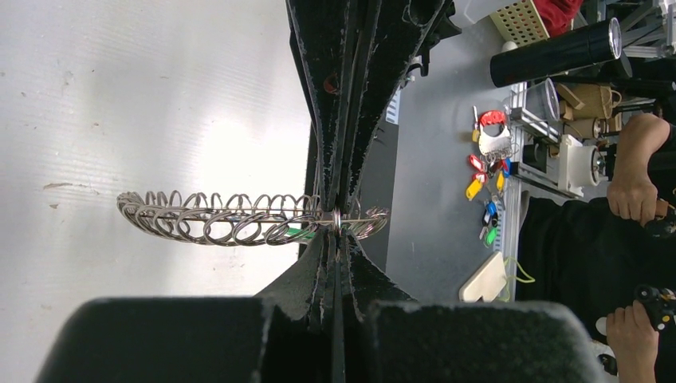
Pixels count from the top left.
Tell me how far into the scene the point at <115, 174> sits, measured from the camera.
I'd say 29.4 cm.
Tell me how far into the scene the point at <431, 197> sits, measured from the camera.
I'd say 58.3 cm.
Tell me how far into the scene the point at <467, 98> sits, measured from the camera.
I'd say 66.0 cm.
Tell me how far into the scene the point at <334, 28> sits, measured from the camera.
I'd say 9.4 cm.
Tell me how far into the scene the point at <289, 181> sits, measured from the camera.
I'd say 40.5 cm.
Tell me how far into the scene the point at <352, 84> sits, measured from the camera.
I'd say 10.3 cm.
